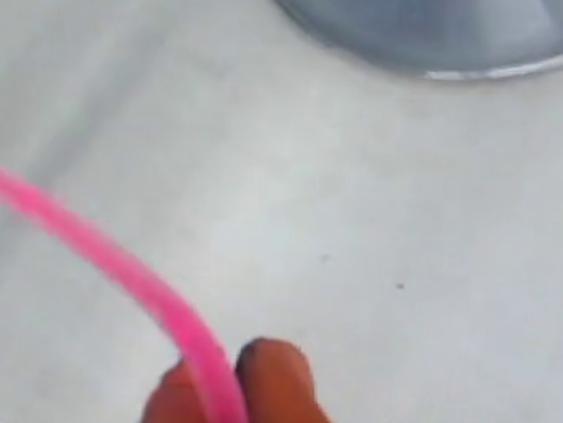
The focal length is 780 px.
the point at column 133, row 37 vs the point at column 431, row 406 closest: the point at column 431, row 406
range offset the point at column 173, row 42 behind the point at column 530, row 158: 3.2 inches
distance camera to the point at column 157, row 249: 16.7 inches
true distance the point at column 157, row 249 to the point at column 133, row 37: 5.6 inches
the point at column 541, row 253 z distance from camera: 14.7 inches
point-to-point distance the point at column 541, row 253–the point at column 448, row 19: 5.3 inches
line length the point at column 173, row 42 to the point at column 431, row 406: 10.1 inches
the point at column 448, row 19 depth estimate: 16.7 inches
